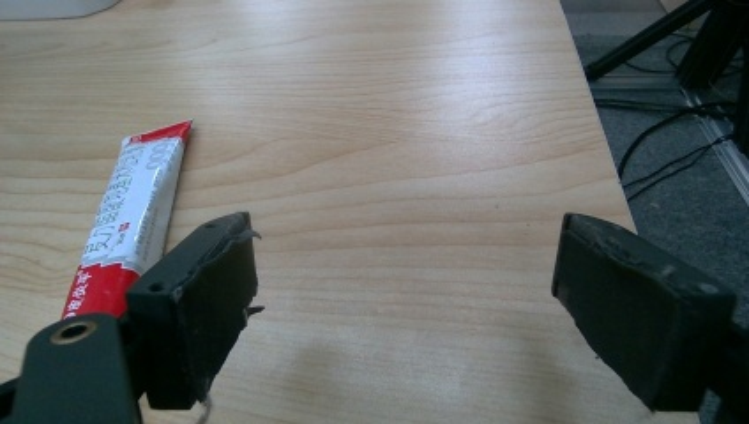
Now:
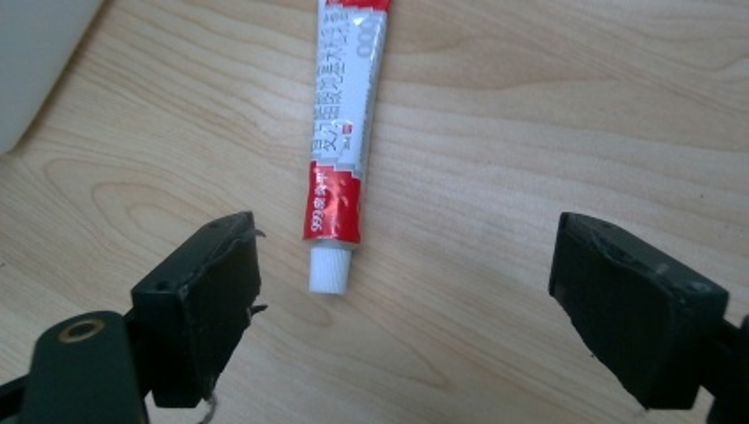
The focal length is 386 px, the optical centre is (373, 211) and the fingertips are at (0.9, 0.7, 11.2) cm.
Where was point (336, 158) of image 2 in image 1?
[105, 255]
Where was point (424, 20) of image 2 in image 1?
[222, 140]
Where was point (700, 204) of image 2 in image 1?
[497, 213]
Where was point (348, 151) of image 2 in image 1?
[121, 245]
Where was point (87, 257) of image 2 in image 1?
out of view
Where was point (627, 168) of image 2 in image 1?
[424, 202]
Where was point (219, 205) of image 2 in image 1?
out of view
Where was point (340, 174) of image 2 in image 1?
[106, 268]
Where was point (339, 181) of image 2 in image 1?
[104, 276]
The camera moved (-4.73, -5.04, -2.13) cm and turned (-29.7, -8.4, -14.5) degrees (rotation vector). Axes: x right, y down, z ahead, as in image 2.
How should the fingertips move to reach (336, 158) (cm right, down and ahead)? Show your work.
Match in image 1: (105, 255)
Lens distortion: small
With the camera's turn undone = (105, 255) rotated by (29.7, 8.4, 14.5) degrees = (179, -15)
Parallax in y = -15 - 158 = -173 px
Pixels from centre = -15 - 211 = -226 px
Depth = (focal length * move down - pixels from centre * move ahead) / parallax = (386 * (-5.04) - (-226) * (-2.13)) / (-173) = (-1945.44 - 481.38) / (-173) = -2426.82 / (-173) = 14.0 cm
Right of the camera = (x - centre x) * depth / focal length = (336 - 373) * 14.0 / 386 = -1.3 cm
Down from the camera = (y - centre y) * depth / focal length = (158 - 211) * 14.0 / 386 = -1.9 cm
From the fingertips = (right, down, depth) - fingertips = (-1.3, -1.9, 14.0) - (0.9, 0.7, 11.2) = (-2.2, -2.6, 2.8) cm
Is that point where the fingertips would close? no
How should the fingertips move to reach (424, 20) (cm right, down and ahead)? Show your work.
Match in image 1: (222, 140)
Lens distortion: small
With the camera's turn undone = (222, 140) rotated by (29.7, 8.4, 14.5) degrees = (307, -144)
Parallax in y = -144 - 20 = -164 px
Pixels from centre = -144 - 211 = -355 px
Depth = (focal length * move down - pixels from centre * move ahead) / parallax = (386 * (-5.04) - (-355) * (-2.13)) / (-164) = (-1945.44 - 756.15) / (-164) = -2701.59 / (-164) = 16.5 cm
Right of the camera = (x - centre x) * depth / focal length = (424 - 373) * 16.5 / 386 = 2.2 cm
Down from the camera = (y - centre y) * depth / focal length = (20 - 211) * 16.5 / 386 = -8.2 cm
From the fingertips = (right, down, depth) - fingertips = (2.2, -8.2, 16.5) - (0.9, 0.7, 11.2) = (1.3, -8.9, 5.3) cm
Is that point where the fingertips would close? no
